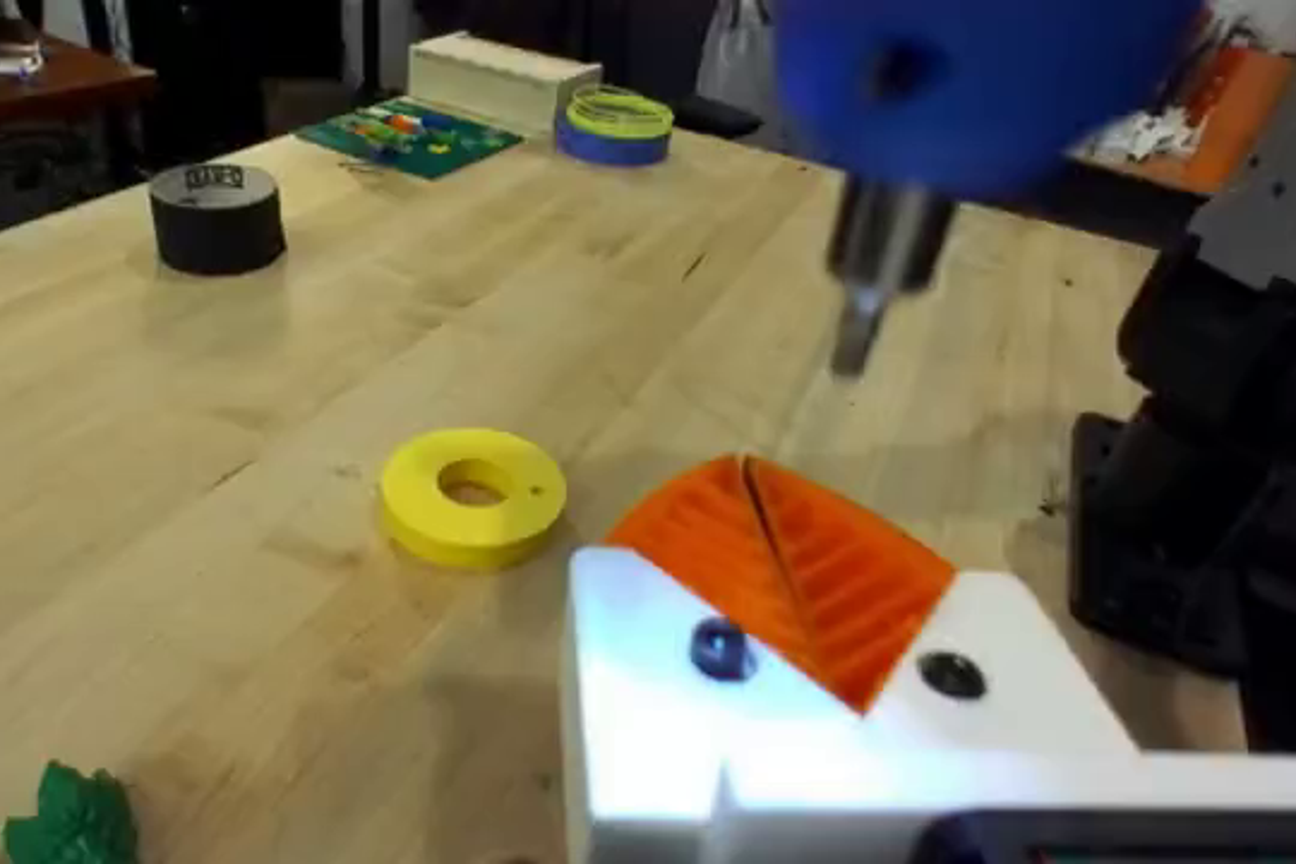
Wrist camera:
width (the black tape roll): 3 inches
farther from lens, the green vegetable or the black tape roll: The black tape roll
